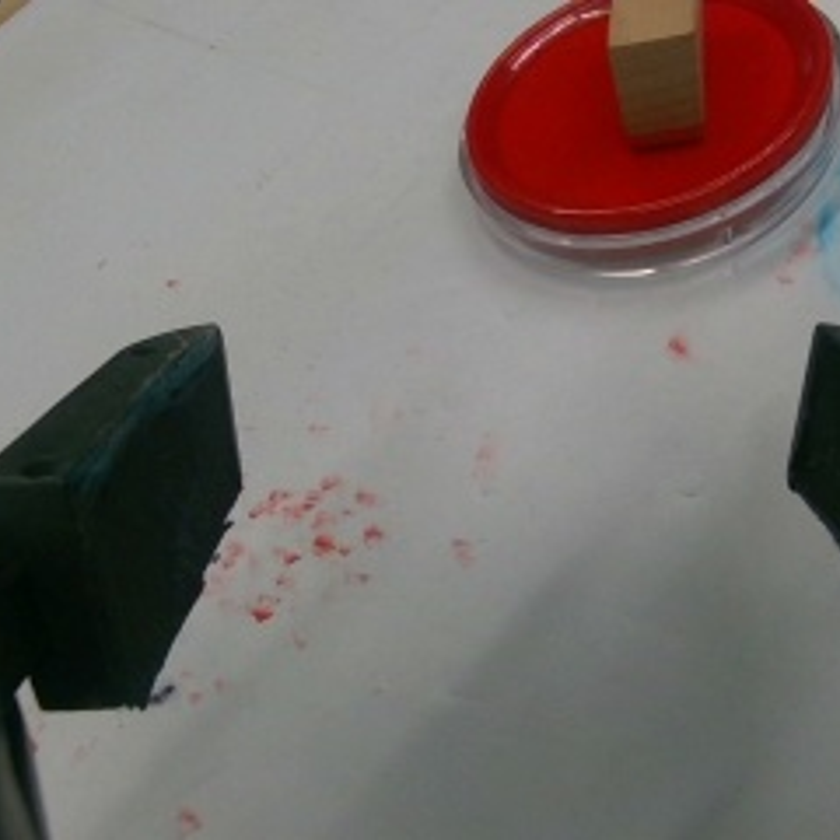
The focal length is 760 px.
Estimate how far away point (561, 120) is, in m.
0.163
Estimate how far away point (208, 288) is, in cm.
19.6
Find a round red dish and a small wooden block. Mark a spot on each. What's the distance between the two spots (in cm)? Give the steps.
Round red dish: at (561, 169), depth ≈ 15.5 cm
Small wooden block: at (652, 113), depth ≈ 14.2 cm
Difference in the image plane ≈ 1.7 cm
Depth difference = 15.5 - 14.2 = 1.3 cm
Distance = sqrt(difference in the image plane^2 + depth difference^2) = sqrt(1.7^2 + 1.3^2) = 2.1 cm
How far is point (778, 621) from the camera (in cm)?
11.2
